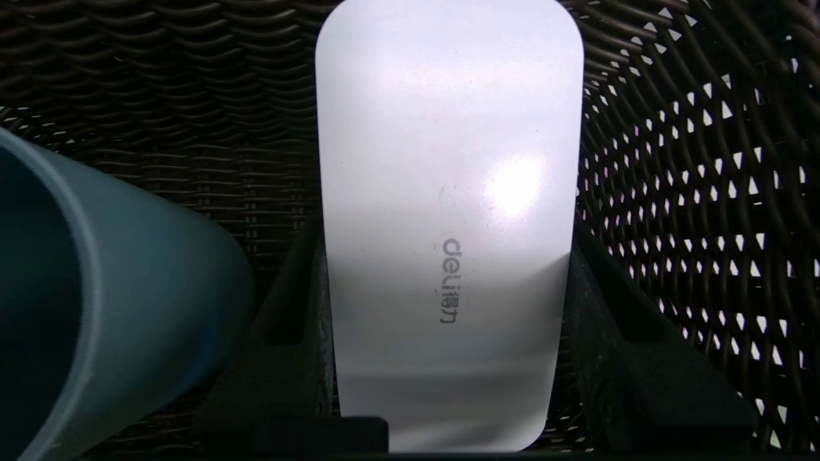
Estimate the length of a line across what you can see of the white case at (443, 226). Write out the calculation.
True size ≈ 6.4 cm
Endpoints: (325, 226), (572, 226)
Size in the image = 572 − 325 = 247 px
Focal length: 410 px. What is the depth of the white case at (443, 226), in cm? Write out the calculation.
Depth = focal length × true size / size in the image = 410 × 6.4 / 247 = 10.6 cm
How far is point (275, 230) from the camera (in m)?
0.187
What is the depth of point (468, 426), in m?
0.122
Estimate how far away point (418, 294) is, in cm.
11.0
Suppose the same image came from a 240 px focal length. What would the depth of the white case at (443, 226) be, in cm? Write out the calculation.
Depth = focal length × true size / size in the image = 240 × 6.4 / 247 = 6.2 cm
